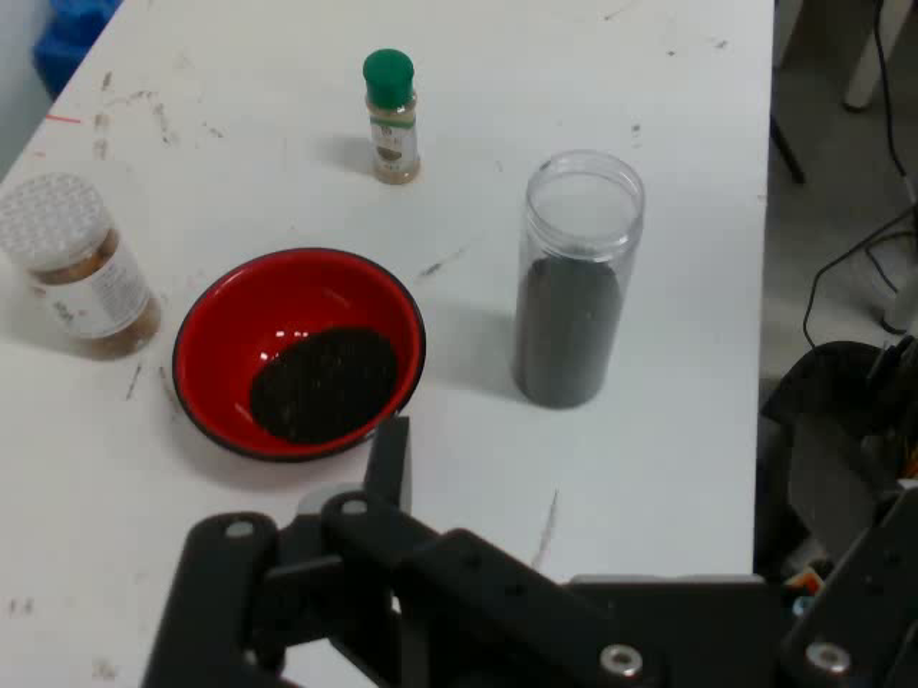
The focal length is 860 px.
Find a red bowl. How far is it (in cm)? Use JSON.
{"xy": [299, 350], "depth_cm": 59.4}
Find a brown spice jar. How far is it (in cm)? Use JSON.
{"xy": [81, 274], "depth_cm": 53.0}
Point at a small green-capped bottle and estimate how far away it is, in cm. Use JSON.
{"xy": [392, 118], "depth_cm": 63.3}
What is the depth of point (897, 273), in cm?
130.6
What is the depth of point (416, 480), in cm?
55.2
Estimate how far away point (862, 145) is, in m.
1.444
